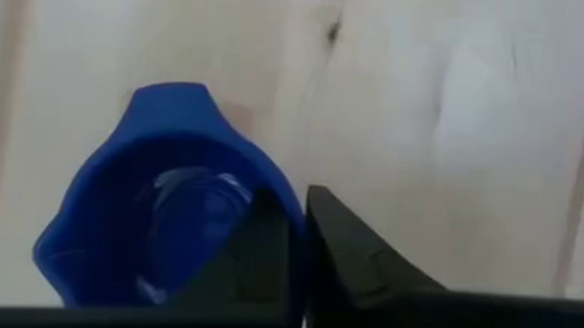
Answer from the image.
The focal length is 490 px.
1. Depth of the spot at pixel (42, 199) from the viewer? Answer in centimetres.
The spot at pixel (42, 199) sits about 13.2 centimetres away.
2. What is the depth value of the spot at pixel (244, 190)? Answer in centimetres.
Maybe 11.7 centimetres.
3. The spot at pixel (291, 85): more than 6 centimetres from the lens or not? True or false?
True.
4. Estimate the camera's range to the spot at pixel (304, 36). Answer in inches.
It's 5.2 inches away.
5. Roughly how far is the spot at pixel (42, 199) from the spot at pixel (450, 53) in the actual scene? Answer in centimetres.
Estimated: 11.9 centimetres.
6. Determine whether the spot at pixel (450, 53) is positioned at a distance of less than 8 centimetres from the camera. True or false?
False.
